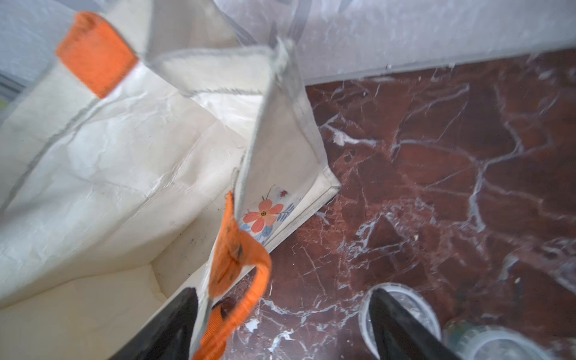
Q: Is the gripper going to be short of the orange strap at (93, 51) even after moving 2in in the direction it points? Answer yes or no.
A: Yes
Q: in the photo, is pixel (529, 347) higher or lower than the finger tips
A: Lower
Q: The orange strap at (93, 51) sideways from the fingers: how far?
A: Left 4.5in
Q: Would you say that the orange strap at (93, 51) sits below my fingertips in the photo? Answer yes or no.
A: No
